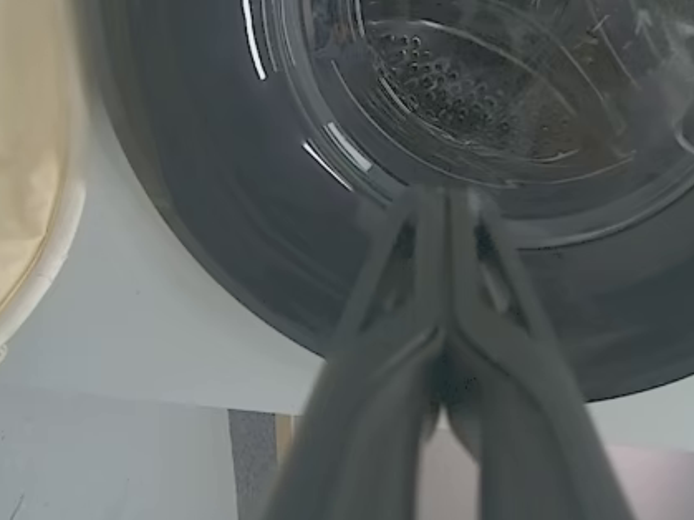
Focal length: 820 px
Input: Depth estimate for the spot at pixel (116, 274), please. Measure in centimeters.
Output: About 59.9 cm
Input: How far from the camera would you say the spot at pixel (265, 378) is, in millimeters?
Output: About 607 mm
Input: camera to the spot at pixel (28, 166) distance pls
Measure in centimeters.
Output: About 53.3 cm
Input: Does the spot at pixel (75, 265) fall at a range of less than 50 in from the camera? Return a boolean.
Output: True
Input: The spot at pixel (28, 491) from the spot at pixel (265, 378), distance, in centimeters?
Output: About 47.0 cm
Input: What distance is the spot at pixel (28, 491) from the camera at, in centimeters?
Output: About 95.4 cm
